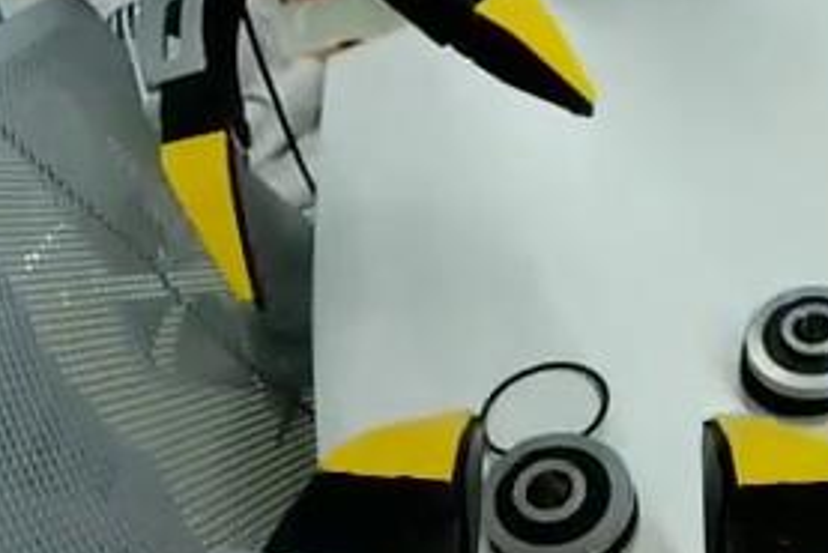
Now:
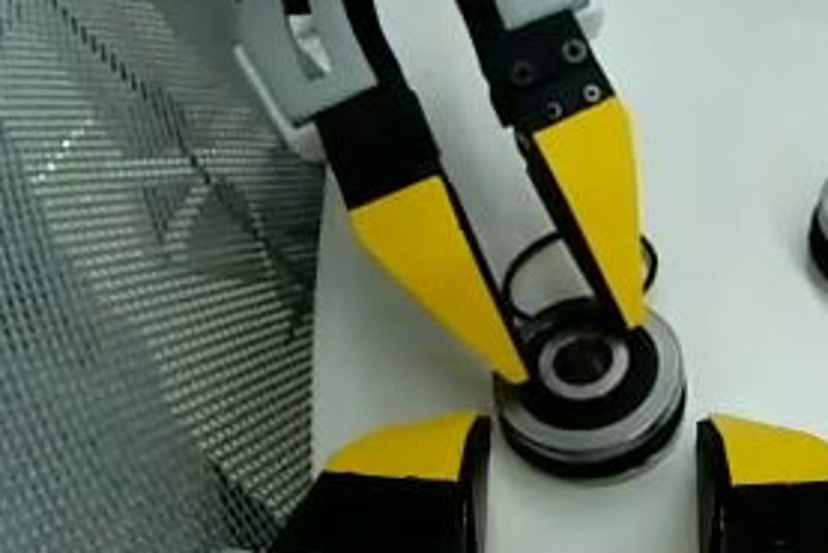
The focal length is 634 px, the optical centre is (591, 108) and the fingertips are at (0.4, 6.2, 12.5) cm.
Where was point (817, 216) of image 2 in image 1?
[745, 351]
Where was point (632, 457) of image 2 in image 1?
out of view
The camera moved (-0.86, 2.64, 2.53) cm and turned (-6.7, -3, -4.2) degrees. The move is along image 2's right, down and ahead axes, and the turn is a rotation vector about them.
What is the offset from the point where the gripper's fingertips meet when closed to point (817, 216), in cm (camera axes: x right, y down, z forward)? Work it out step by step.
Match in image 1: (745, 351)
Lens distortion: too large to triangulate
Depth ~ 16.0 cm
Right of the camera ~ 6.0 cm
Down from the camera ~ 2.9 cm
From the fingertips = (right, down, depth) - fingertips = (6.0, 2.9, 16.0) - (0.4, 6.2, 12.5) = (5.6, -3.3, 3.5) cm
Would closing now pinch that exact spot? no
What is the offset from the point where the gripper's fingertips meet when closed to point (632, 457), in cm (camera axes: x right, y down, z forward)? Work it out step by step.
Match in image 1: out of view, so can't triangulate
Depth ~ 11.6 cm
Right of the camera ~ 0.8 cm
Down from the camera ~ 7.2 cm
From the fingertips = (right, down, depth) - fingertips = (0.8, 7.2, 11.6) - (0.4, 6.2, 12.5) = (0.4, 1.0, -0.9) cm
Would closing now pinch that exact spot? yes
